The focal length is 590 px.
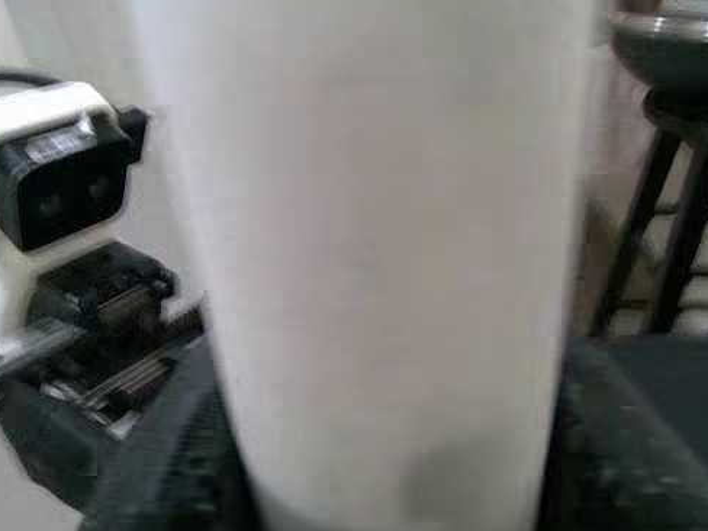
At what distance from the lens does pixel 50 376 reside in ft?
0.645

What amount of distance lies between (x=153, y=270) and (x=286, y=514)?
0.180m

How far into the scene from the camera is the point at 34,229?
0.194 metres

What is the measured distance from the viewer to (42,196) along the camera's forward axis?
0.188 meters

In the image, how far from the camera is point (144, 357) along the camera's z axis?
218 mm

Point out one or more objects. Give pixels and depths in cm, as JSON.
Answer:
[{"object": "leg", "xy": [357, 238], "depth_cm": 5.2}]

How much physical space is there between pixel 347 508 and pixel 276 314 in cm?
2.2

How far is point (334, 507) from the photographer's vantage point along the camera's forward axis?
0.061 m

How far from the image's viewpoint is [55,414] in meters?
0.175

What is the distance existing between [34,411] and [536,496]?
0.162 meters

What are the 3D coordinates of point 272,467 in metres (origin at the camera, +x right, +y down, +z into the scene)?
(-0.009, 0.021, 0.061)

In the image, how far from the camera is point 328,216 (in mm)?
52

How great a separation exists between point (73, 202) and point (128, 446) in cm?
15.9

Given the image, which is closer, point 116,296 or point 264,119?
point 264,119

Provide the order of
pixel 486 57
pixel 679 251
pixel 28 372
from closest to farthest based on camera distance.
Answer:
pixel 486 57
pixel 28 372
pixel 679 251

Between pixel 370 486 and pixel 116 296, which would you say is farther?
pixel 116 296

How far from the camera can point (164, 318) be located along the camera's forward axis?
23.3 centimetres

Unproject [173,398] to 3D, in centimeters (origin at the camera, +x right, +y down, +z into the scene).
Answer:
(-2.1, 1.5, 6.7)
